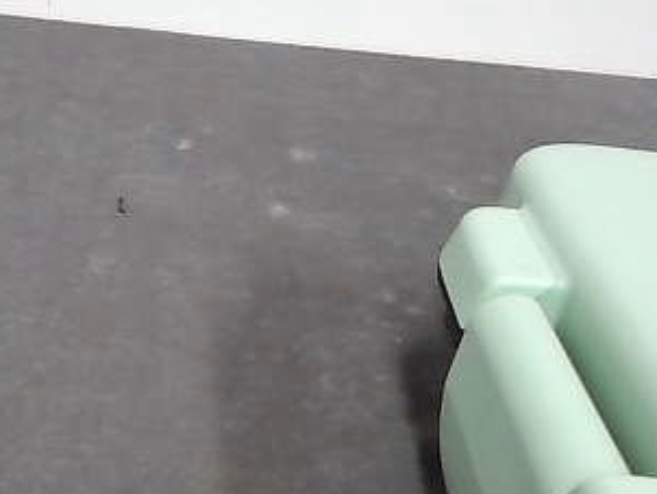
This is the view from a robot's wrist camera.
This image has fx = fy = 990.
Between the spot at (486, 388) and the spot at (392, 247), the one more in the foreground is the spot at (486, 388).
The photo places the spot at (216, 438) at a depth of 32 cm.
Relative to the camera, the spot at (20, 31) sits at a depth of 65 cm.
